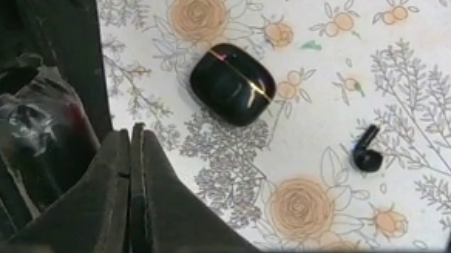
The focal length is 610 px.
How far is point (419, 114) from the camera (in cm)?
38.9
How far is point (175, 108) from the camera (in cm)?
41.8
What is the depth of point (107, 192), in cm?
10.1
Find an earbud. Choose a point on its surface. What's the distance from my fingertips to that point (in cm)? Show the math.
Where the fingertips would meet: pixel (132, 143), depth ≈ 14.9 cm
Earbud: pixel (363, 147), depth ≈ 38.7 cm
Forward = object depth - fingertip depth = 38.7 - 14.9 = 23.8 cm
Right of the fingertips ≈ 14.5 cm
Down from the fingertips ≈ 3.3 cm
Distance = √(forward² + right² + down²) = √(23.8² + 14.5² + 3.3²) = 28.1 cm
